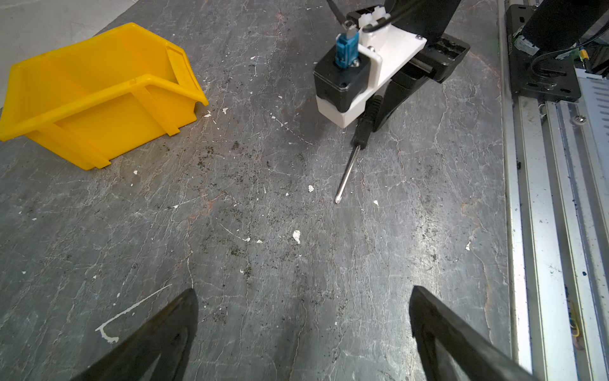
Prompt: What is the two-direction offset between the gripper axis and the smooth yellow bin near (x=108, y=123)?
A) right: 21.8 centimeters / down: 3.6 centimeters
B) left: 21.8 centimeters / up: 3.6 centimeters
C) left: 21.8 centimeters / down: 3.6 centimeters
D) right: 21.8 centimeters / up: 3.6 centimeters
Response: B)

Prompt: What's the remaining forward stroke to the smooth yellow bin near (x=108, y=123)?
A) 37.2 centimeters
B) 13.0 centimeters
C) 18.5 centimeters
D) 26.2 centimeters
Response: C)

